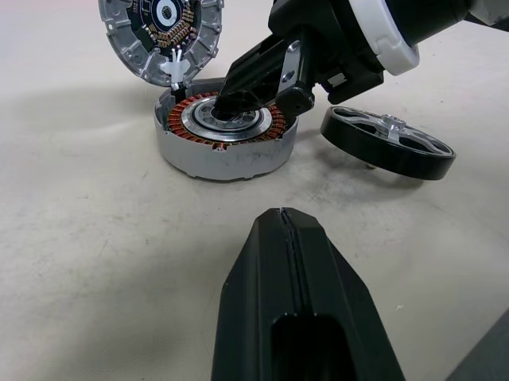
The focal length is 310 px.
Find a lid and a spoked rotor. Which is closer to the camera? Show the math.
Lid: at (163, 32), depth ≈ 20.5 cm
Spoked rotor: at (387, 144), depth ≈ 16.6 cm
Depths: 16.6 < 20.5
Closer: spoked rotor
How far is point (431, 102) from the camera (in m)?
0.29
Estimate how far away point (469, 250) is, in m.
0.16
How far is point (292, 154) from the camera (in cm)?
21.9
